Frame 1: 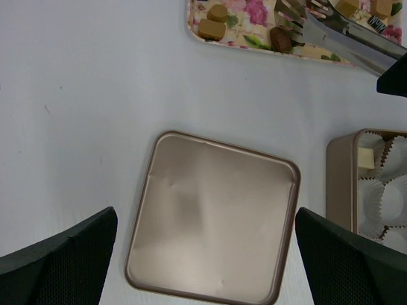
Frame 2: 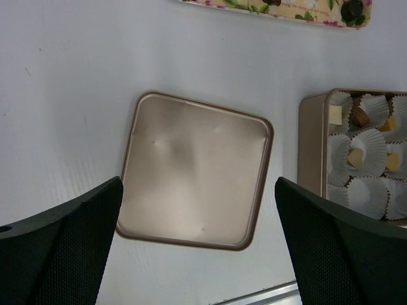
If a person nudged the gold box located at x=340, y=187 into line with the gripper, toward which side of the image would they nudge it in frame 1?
left
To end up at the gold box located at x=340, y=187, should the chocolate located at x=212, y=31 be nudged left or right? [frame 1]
right
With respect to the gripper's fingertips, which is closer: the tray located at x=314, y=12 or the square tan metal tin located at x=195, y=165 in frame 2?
square tan metal tin
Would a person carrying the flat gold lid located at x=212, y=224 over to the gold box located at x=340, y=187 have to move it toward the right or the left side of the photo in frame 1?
right
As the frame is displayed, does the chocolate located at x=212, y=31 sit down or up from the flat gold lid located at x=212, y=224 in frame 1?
up
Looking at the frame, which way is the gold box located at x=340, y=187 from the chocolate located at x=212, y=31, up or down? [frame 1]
down
